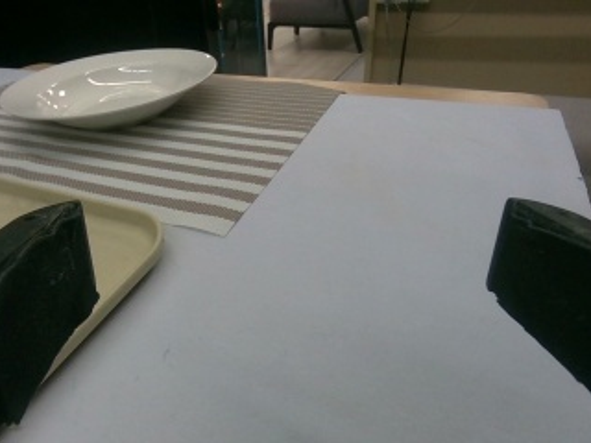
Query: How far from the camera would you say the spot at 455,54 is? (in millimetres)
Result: 1381 millimetres
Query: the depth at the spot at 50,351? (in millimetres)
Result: 68 millimetres
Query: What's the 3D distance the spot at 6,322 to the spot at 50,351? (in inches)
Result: 0.5 inches
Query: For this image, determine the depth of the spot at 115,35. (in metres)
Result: 1.164 metres
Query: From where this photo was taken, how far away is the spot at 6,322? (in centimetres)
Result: 5.7 centimetres
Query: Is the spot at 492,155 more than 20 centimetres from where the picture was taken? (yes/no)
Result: yes
